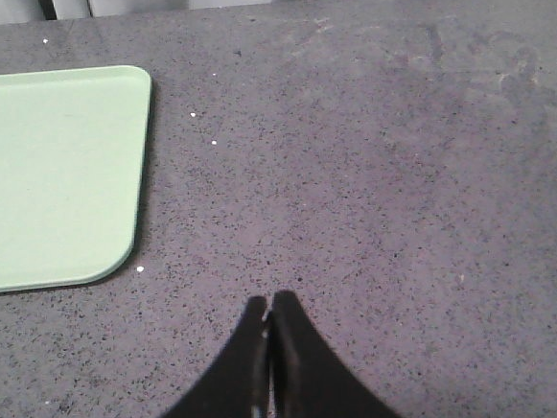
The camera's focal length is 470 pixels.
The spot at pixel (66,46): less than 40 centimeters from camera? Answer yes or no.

no

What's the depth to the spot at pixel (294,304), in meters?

approximately 0.107 meters

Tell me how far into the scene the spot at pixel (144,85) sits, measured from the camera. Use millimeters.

approximately 485 millimeters

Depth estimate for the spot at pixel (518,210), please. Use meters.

approximately 0.376 meters

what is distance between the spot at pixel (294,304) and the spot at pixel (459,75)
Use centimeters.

approximately 45.5 centimeters

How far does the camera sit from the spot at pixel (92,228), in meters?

approximately 0.370 meters

